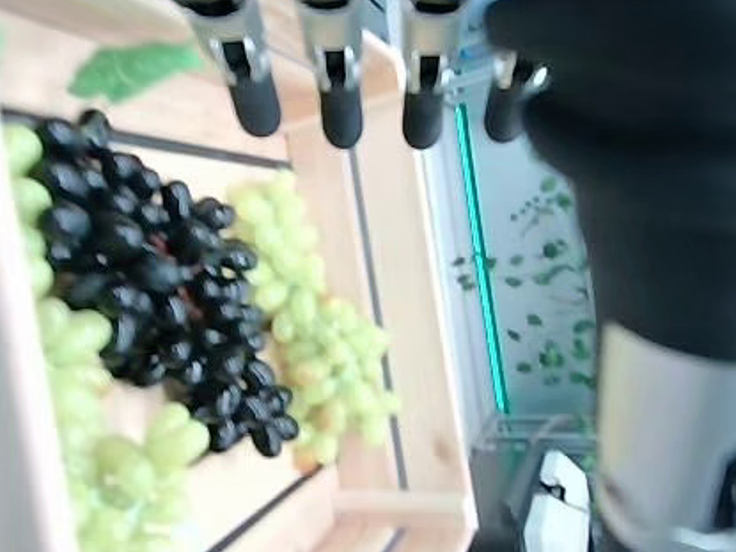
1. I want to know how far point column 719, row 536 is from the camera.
7.1cm
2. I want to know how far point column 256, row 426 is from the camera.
28.6cm
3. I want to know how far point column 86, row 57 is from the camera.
24.4cm
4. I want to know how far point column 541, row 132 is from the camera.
6.2cm
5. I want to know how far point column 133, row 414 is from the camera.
24.1cm
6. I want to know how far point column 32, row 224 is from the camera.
19.8cm
